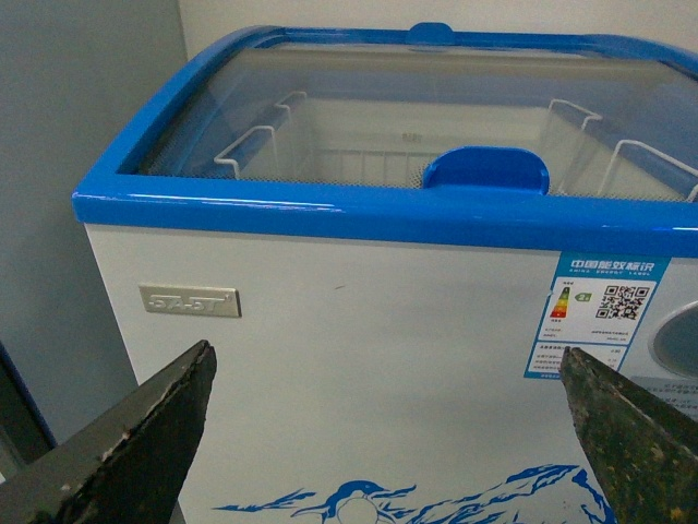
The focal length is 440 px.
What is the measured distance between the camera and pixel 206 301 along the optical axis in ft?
0.96

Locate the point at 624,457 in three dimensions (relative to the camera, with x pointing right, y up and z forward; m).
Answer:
(0.051, -0.035, 0.080)

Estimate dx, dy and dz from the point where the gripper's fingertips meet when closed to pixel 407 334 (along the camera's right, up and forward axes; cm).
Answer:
(3.1, -2.3, 19.2)

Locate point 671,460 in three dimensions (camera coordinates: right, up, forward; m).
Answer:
(0.052, -0.031, 0.070)

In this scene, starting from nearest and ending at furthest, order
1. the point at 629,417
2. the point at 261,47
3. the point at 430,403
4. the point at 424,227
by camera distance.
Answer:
the point at 629,417
the point at 424,227
the point at 430,403
the point at 261,47

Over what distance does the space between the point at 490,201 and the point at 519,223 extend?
2.1 cm

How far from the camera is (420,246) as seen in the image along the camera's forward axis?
0.26 m

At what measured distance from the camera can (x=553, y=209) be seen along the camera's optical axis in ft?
0.82

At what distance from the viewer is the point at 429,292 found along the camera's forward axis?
276 millimetres

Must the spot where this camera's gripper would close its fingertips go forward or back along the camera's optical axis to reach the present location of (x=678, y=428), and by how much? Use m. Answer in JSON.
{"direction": "back", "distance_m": 0.030}

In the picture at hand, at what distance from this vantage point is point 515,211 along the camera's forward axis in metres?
0.25

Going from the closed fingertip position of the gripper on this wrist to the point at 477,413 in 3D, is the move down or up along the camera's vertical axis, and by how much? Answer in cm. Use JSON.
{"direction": "down", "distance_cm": 8.7}

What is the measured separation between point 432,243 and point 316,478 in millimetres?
246

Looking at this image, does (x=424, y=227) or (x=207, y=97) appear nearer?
(x=424, y=227)

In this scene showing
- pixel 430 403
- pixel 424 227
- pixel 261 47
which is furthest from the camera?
pixel 261 47

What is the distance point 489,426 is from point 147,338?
264mm

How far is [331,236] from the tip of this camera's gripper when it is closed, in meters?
0.16

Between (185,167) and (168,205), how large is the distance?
6.8 centimetres

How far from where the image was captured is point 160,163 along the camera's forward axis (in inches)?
11.93

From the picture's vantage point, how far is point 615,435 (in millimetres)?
82

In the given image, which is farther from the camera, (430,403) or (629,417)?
(430,403)

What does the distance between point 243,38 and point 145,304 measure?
387mm

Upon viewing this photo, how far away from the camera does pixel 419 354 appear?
0.30m

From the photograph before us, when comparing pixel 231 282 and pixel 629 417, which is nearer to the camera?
pixel 629 417

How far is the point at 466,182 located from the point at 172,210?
179mm

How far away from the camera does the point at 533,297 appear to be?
27.3 centimetres

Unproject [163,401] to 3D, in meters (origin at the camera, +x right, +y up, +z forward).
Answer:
(-0.033, -0.023, 0.076)
